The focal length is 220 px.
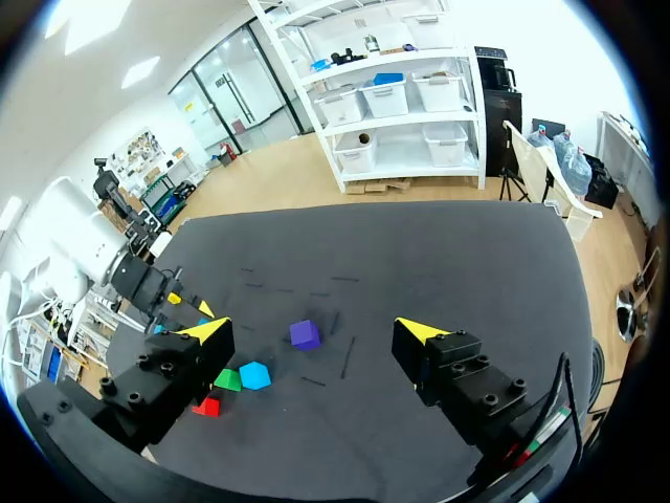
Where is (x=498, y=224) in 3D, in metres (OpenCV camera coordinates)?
(0.298, -0.031, 0.280)

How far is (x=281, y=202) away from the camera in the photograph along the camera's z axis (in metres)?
2.161

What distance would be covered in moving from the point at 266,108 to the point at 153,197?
2.801 metres

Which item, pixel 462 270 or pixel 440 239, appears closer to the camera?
pixel 462 270

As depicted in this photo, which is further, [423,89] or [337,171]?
[337,171]

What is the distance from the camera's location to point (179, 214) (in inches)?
137.94

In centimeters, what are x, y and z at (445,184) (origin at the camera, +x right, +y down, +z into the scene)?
(92.0, -43.0, 140.0)

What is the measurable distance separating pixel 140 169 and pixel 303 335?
16.696ft

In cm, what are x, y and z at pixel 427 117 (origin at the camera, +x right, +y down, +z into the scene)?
(65.7, -76.7, 107.7)

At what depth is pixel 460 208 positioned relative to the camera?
33.7 centimetres

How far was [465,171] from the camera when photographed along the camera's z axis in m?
1.227

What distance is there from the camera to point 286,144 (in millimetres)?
3491

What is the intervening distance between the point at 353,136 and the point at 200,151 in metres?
4.563

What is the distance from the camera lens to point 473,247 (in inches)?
10.95

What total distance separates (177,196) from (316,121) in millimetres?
3742

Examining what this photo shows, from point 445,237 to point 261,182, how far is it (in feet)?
8.864

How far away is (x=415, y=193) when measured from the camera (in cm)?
146.0

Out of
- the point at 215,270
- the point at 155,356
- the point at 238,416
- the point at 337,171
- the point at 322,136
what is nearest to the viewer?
the point at 155,356

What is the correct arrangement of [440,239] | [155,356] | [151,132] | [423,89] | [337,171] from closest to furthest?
[155,356]
[440,239]
[423,89]
[337,171]
[151,132]

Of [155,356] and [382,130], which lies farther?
[382,130]

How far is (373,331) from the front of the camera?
0.868 ft

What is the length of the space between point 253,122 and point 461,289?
454.5 cm

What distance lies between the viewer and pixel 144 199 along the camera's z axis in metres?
3.197
